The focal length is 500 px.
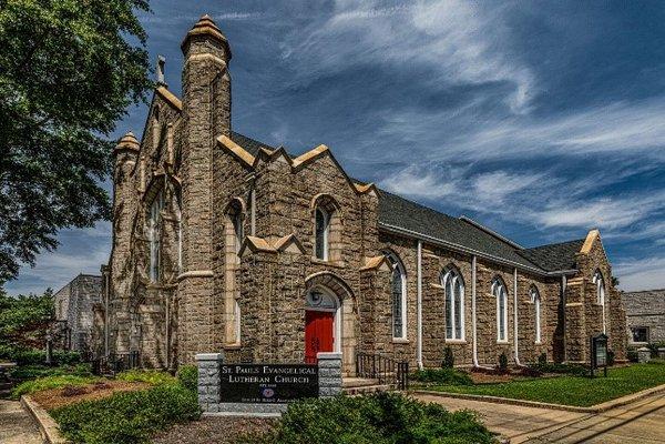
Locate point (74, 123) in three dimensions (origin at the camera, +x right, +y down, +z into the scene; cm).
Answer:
(-1035, -394, 2022)

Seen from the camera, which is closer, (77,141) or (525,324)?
(77,141)

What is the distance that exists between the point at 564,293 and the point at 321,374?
25757 mm

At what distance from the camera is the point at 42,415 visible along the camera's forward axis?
11477 mm

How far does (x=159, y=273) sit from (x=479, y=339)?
53.4 feet

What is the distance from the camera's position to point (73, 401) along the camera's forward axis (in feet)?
44.2

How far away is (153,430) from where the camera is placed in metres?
9.23

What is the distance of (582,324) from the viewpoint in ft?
101

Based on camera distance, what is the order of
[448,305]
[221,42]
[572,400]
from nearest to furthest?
[572,400] → [221,42] → [448,305]

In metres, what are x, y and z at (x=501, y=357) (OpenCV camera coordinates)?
(8.75, 7.03, 26.05)

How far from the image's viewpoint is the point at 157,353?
20.9 meters

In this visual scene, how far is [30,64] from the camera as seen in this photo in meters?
18.3

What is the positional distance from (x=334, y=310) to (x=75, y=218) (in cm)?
1510

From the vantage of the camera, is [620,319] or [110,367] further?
[620,319]

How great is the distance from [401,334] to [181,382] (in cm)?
1031

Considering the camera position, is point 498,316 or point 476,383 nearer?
point 476,383

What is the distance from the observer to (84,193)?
79.8 ft

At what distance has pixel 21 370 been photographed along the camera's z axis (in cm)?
2455

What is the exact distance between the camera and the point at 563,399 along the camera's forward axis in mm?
13945

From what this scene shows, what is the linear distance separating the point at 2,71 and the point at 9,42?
136 cm

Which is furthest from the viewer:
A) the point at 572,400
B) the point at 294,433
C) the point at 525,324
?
the point at 525,324

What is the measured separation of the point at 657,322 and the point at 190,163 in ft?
180

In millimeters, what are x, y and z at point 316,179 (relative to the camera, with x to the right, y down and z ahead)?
(-529, -1404, 16562)
